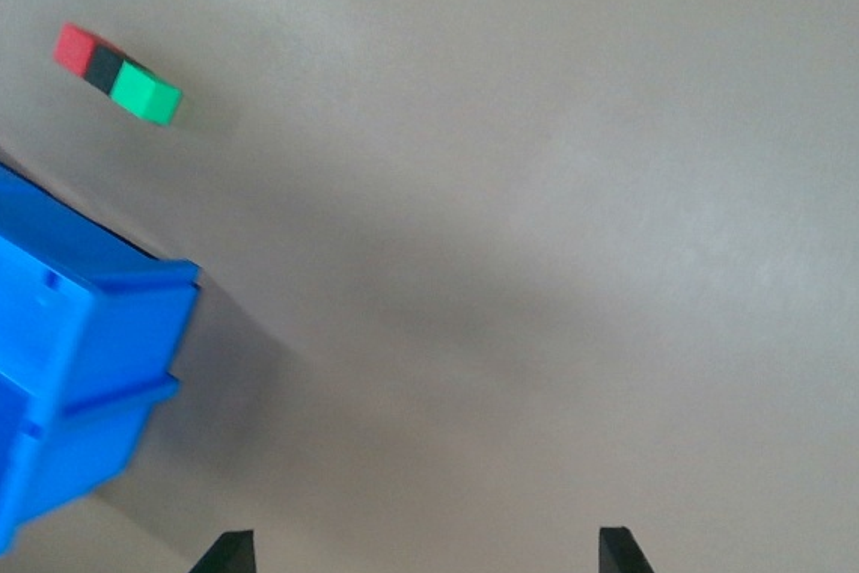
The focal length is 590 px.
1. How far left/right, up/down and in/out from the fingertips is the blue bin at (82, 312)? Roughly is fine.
26 centimetres to the left, 4 centimetres up and 26 centimetres forward
